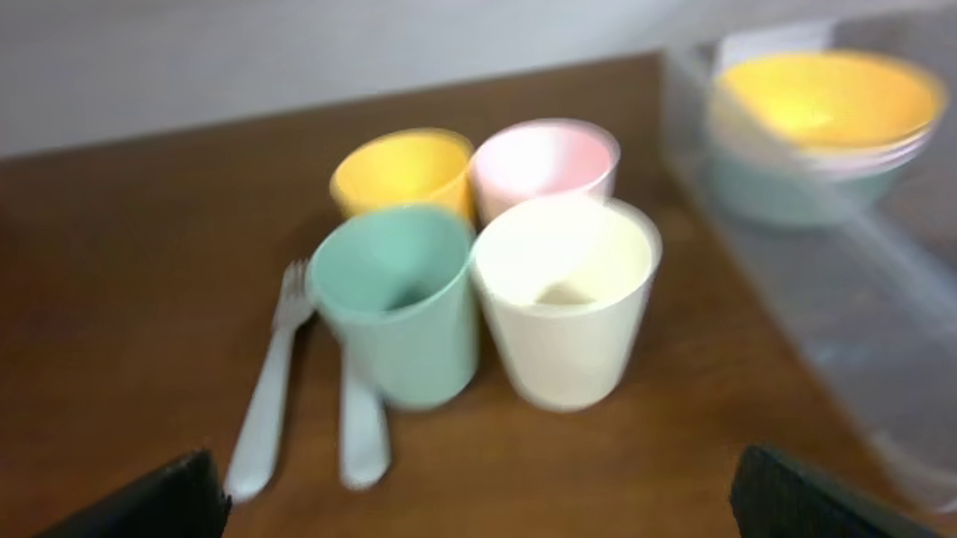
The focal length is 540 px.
> What distance is the white fork from the robot's fingertips? Report lengths in inches.
roughly 8.2 inches
> Tell me the distance from the camera to the yellow bowl located at (835, 97). Report lengths in inches.
roughly 14.3 inches
> what's the forward distance to the container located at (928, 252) from the fingertips along the approach axis
Report lengths in inches.
roughly 8.6 inches
